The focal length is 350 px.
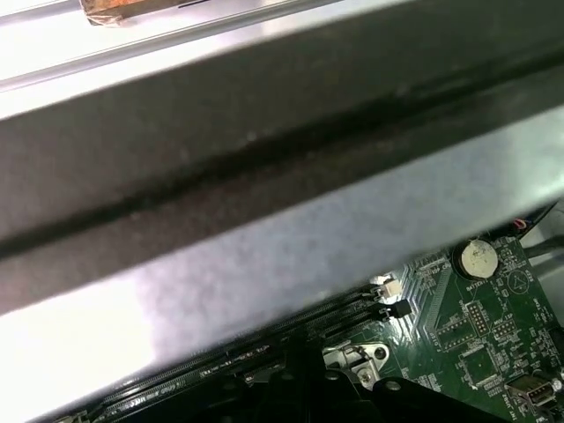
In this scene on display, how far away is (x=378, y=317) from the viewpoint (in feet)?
0.557

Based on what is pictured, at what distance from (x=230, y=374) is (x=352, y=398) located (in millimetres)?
101

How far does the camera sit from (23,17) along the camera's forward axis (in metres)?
0.200

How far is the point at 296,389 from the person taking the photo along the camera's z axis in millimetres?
83

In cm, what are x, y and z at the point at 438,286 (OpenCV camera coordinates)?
(8.1, 3.6, 17.9)

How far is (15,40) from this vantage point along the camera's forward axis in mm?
197

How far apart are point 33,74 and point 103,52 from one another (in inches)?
1.57

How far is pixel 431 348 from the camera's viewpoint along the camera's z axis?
0.173m

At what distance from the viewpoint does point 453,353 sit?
174 millimetres

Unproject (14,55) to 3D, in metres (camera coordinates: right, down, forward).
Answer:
(-0.150, -0.091, 0.195)

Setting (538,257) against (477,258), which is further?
(538,257)

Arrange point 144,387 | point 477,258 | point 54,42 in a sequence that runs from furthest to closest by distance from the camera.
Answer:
point 54,42
point 477,258
point 144,387

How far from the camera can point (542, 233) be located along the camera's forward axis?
0.208 metres

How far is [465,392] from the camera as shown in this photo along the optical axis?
0.171 metres

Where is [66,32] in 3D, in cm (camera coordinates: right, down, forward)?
(-12.5, -10.7, 20.1)

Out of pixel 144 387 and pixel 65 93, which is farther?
pixel 65 93

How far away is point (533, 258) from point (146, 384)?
0.223 metres

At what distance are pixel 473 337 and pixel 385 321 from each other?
50 millimetres

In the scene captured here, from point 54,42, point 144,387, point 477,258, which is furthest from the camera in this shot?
point 54,42

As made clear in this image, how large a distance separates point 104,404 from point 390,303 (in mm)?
137

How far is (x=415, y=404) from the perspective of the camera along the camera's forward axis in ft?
0.226

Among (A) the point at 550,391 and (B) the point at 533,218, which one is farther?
(B) the point at 533,218

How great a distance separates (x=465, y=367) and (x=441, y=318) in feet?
0.086
